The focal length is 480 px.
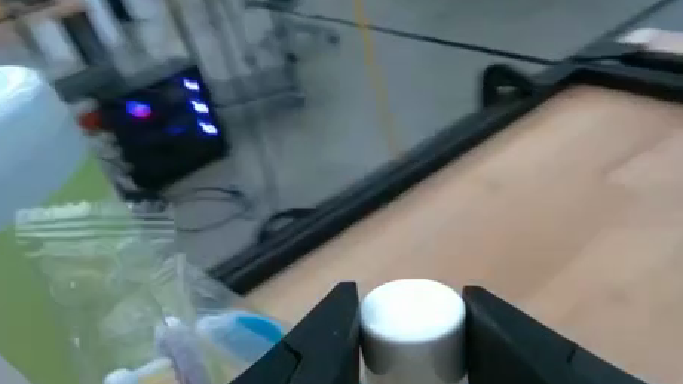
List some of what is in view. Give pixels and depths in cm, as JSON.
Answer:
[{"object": "small tube", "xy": [409, 377], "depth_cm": 9.1}]

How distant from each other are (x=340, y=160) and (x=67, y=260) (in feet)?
7.04

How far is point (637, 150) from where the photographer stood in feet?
1.38

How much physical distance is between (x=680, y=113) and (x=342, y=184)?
171.1 cm

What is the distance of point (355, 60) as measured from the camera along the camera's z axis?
3371mm

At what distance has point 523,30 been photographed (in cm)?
320.1

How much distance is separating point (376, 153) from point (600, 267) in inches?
78.09

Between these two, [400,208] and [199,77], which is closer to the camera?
[400,208]

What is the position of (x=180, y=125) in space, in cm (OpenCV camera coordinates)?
(-77.6, -32.0, 238.7)

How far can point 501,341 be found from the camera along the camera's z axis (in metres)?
0.08

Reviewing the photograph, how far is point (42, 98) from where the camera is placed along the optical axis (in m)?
0.18

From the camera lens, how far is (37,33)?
2.50 metres

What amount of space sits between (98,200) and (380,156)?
2090 mm

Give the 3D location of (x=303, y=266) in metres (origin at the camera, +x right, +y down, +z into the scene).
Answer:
(-0.030, 0.061, 0.391)

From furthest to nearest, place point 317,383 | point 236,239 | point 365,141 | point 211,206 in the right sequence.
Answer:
1. point 365,141
2. point 211,206
3. point 236,239
4. point 317,383

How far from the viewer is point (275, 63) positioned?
11.091 ft

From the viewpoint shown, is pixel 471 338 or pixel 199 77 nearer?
pixel 471 338

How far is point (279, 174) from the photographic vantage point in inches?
91.38
